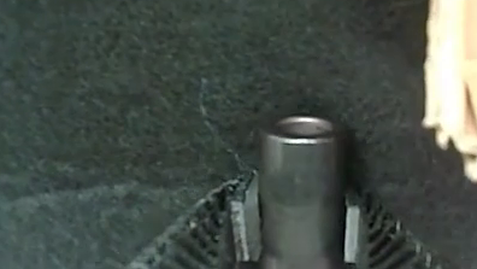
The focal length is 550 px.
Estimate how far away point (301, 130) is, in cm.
12.1
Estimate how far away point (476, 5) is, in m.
0.120
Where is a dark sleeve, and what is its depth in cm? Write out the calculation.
Position in the image: (298, 204)
Edges: (260, 207), (345, 207)
Span in the image = 345 - 260 = 85 px
Physical span ≈ 1.9 cm
Depth = focal length * physical span / span in the image = 550 * 1.9 / 85 = 12.3 cm
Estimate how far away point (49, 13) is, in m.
0.135
